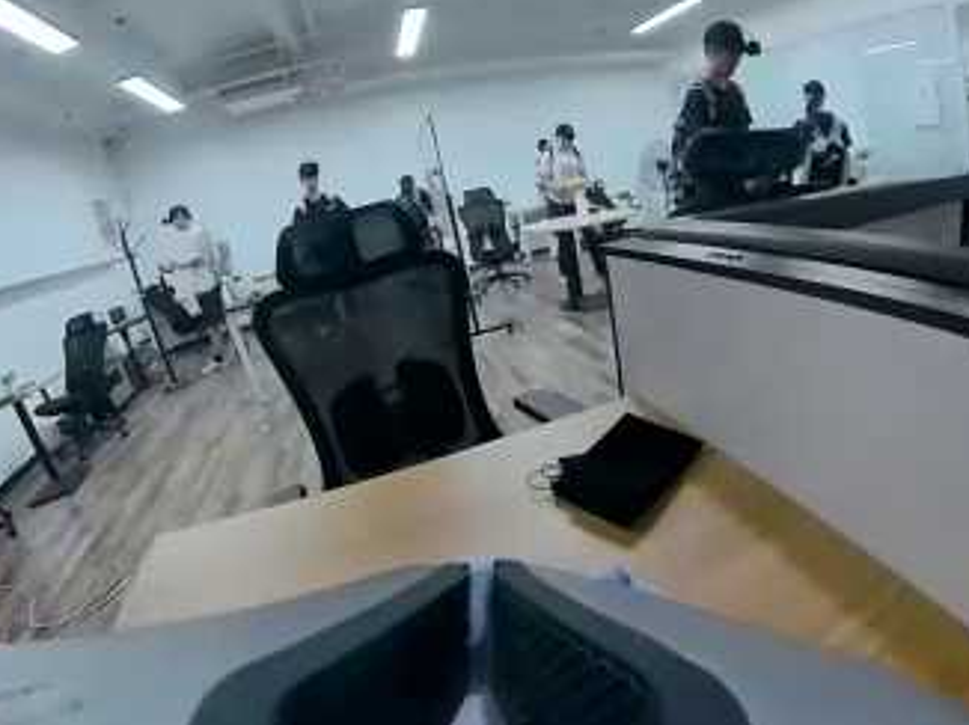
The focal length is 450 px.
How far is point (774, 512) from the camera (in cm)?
42.0
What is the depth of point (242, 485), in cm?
221.9
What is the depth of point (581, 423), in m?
0.678
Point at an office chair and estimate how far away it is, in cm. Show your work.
Position in the image: (384, 363)
Edge pixels: (277, 370), (464, 311)
Span in the image = sqrt((464 - 277)^2 + (370 - 311)^2) = 196 px
Physical span ≈ 47.5 cm
Distance from the camera = focal length * physical span / span in the image = 450 * 47.5 / 196 = 109.1 cm
